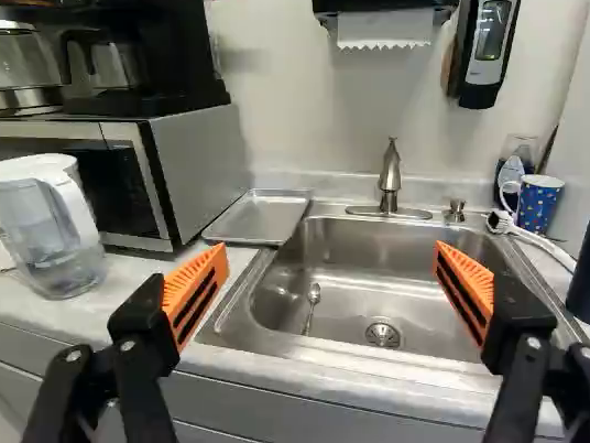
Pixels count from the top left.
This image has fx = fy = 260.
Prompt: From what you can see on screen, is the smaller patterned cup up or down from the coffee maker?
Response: Down.

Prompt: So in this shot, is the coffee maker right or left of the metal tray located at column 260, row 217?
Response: Left.

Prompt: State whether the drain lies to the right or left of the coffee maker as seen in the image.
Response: Right.

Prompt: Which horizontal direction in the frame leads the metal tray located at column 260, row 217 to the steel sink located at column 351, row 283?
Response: Right.

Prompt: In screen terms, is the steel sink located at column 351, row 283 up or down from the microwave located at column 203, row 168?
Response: Down.

